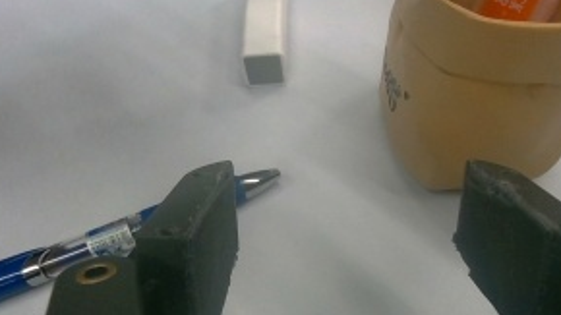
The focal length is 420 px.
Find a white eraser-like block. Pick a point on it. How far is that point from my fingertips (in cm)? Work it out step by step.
Where the fingertips would meet: at (351, 219), depth ~ 11.2 cm
White eraser-like block: at (269, 2), depth ~ 20.8 cm
Forward = object depth - fingertip depth = 20.8 - 11.2 = 9.6 cm
Right of the fingertips ~ -3.3 cm
Down from the fingertips ~ -10.2 cm
Straight-line distance = sqrt(forward**2 + right**2 + down**2) = sqrt(9.6**2 + (-3.3)**2 + (-10.2)**2) = 14.4 cm
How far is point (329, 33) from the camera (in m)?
0.226
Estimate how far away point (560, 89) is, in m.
0.117
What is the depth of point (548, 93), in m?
0.117
